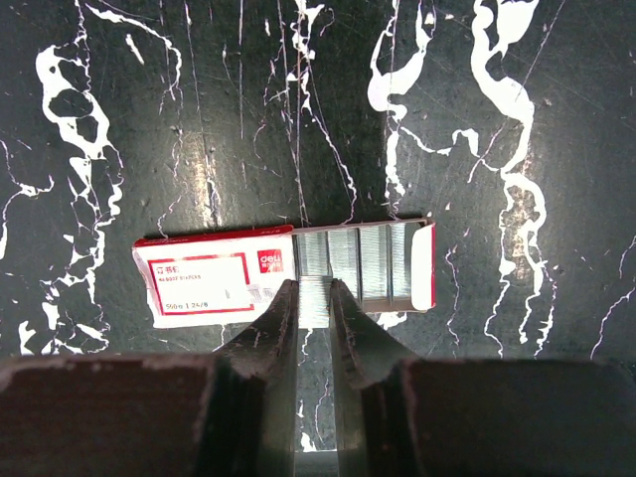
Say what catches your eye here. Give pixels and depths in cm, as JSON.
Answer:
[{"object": "staple strip", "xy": [314, 307], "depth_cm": 16.6}, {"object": "open staple box", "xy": [200, 273], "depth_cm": 16.5}]

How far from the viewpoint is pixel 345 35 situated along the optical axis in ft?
0.474

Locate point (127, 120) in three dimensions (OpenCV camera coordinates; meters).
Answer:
(-0.079, -0.049, 0.157)

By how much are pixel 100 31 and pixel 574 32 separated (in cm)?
17.7

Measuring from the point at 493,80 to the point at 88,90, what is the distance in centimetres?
15.9

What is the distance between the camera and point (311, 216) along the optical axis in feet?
0.547

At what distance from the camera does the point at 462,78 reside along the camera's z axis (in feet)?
0.485

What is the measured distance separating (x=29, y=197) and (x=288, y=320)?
5.56 inches

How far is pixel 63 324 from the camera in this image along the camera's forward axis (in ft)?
0.615

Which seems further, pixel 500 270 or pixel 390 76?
pixel 500 270

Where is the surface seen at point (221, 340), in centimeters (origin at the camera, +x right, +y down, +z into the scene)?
(-4.9, 4.7, 18.7)

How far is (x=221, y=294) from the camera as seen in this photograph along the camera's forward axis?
167 millimetres

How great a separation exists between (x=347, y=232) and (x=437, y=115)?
0.193 feet

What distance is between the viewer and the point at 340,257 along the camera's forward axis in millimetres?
169

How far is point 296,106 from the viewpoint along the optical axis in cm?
15.3

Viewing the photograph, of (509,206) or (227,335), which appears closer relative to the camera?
(509,206)

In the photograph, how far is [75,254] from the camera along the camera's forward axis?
0.176m
